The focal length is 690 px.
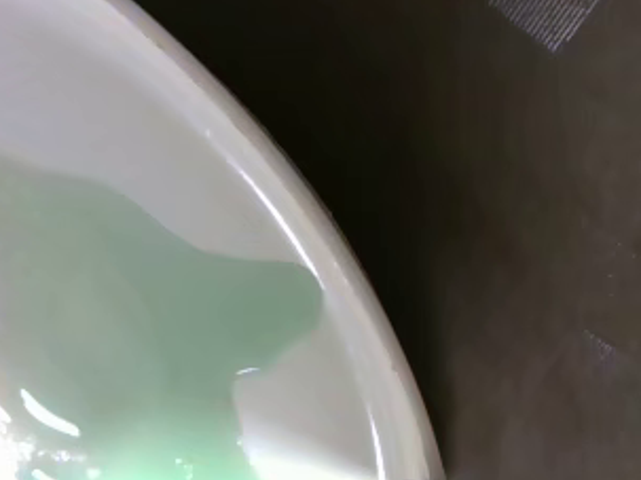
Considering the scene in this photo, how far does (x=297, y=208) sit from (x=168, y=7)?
0.032m

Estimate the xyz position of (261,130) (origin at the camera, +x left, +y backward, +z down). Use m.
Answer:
(0.008, -0.098, -0.015)

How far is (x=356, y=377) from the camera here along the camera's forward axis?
0.340ft

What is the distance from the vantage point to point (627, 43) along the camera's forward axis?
79 mm

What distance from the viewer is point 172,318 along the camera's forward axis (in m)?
0.111

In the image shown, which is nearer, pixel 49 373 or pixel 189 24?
pixel 189 24

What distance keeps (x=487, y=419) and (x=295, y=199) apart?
0.143 ft

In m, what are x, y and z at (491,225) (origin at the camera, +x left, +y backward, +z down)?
(-0.024, -0.092, -0.002)

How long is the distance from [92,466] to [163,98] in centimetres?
6.7

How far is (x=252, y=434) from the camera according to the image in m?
0.113

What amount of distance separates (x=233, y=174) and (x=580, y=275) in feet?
0.164

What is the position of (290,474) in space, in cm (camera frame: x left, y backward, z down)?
(0.5, -11.3, 3.8)

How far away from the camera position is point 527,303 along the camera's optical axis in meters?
0.093

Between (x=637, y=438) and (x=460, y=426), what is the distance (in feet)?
0.087

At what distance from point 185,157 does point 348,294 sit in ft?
0.098

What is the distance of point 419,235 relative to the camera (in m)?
0.096

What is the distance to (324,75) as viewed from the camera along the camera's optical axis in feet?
0.307

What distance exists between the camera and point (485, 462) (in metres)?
0.103

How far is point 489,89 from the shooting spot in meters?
0.087

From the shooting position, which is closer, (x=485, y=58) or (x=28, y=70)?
(x=485, y=58)
